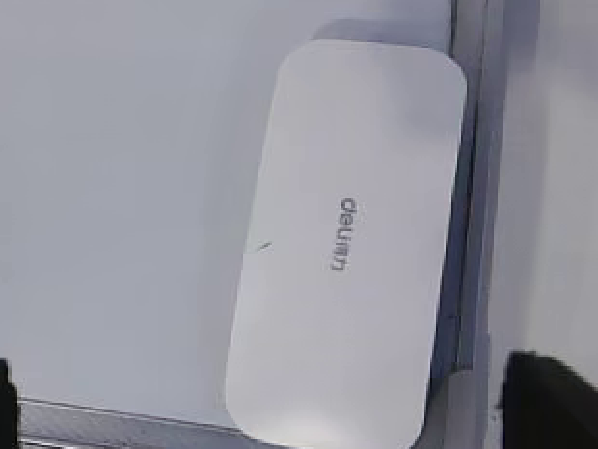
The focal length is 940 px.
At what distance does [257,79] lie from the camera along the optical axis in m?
0.34

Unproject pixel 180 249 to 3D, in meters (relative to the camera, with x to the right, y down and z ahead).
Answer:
(-0.041, 0.009, 0.328)

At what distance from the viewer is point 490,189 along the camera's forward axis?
327mm

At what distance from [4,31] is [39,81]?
2.6cm

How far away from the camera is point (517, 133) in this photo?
33.0cm

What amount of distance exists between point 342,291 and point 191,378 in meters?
0.07

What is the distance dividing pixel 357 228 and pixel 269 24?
3.70 inches

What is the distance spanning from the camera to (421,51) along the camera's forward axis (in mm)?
305

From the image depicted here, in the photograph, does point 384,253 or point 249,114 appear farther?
point 249,114

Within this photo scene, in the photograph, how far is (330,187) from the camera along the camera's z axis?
29.4 cm

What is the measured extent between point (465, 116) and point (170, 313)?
121mm

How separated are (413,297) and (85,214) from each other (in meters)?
0.12

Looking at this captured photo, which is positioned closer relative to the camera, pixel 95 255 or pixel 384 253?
pixel 384 253

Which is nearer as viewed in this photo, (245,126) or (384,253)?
(384,253)

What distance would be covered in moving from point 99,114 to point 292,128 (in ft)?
0.27

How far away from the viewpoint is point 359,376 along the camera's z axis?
0.929 feet

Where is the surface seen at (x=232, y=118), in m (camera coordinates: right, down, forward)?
(-0.024, -0.038, 0.335)

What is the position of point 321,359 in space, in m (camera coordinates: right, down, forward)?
(0.007, 0.041, 0.285)

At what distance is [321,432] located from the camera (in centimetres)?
28.4

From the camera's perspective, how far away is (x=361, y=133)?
29.7 cm

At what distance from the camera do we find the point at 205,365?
319mm
